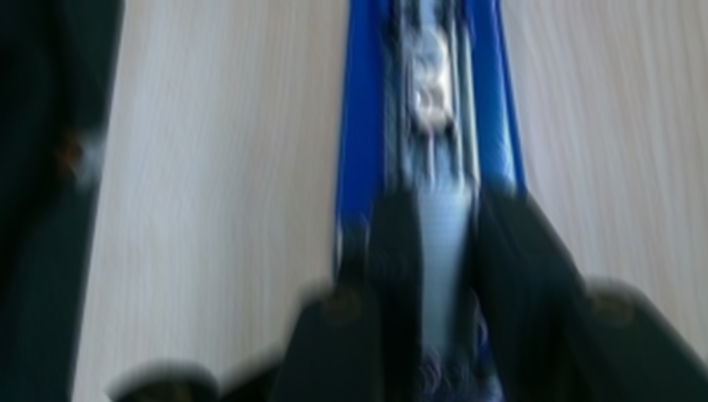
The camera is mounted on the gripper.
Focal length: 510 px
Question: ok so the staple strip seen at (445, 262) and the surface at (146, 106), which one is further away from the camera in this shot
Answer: The surface at (146, 106)

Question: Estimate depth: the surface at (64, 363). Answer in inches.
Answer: 8.4 in

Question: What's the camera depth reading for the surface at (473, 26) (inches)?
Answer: 6.0 in

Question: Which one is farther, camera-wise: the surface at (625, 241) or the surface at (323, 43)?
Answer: The surface at (323, 43)

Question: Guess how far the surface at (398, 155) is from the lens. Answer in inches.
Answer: 5.3 in

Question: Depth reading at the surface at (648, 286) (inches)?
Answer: 5.6 in

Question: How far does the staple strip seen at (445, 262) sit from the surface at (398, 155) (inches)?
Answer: 1.7 in

